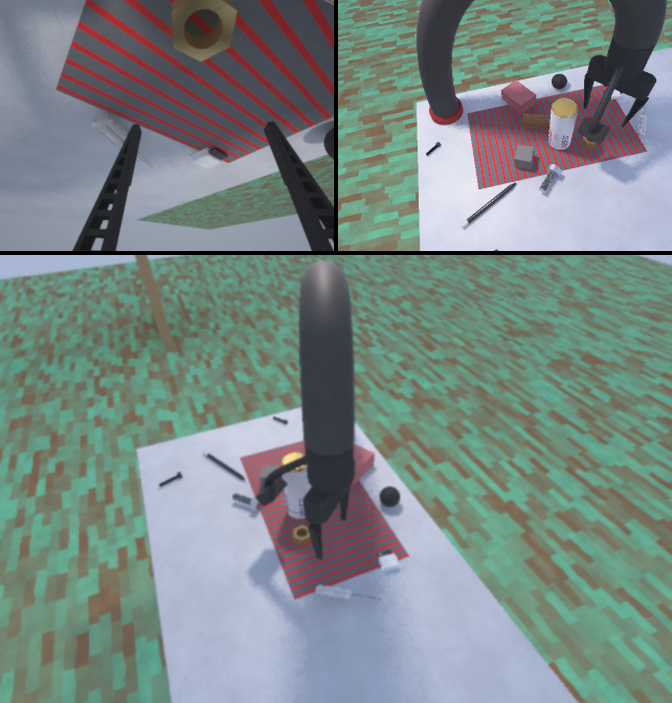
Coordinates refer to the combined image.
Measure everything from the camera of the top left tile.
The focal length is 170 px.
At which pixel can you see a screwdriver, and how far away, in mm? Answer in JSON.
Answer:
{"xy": [112, 131], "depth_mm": 166}

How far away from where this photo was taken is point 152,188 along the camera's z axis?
1.124 feet

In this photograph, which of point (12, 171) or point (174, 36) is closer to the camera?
point (174, 36)

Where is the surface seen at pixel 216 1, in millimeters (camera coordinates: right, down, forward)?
(23, -58, 71)

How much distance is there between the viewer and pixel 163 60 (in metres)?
0.117

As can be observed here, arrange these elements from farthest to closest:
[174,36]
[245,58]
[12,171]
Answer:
[12,171] > [245,58] > [174,36]

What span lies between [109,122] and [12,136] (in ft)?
0.437

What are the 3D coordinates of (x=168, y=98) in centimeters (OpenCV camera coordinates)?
(0.2, -2.4, 14.6)

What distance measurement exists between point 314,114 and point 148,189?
297 millimetres

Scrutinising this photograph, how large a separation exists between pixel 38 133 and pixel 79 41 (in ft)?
0.467

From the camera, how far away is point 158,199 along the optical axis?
0.401 m

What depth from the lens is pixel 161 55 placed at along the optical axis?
0.113m

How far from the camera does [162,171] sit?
27.5 cm

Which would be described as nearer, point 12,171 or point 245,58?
point 245,58

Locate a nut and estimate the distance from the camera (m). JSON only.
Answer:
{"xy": [216, 36], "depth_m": 0.089}

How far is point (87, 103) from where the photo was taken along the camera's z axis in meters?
0.158

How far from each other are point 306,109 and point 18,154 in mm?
346

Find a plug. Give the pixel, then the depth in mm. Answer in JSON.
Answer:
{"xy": [208, 157], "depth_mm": 205}

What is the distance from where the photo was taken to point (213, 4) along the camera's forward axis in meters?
0.072

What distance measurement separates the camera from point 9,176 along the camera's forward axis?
31.3 centimetres
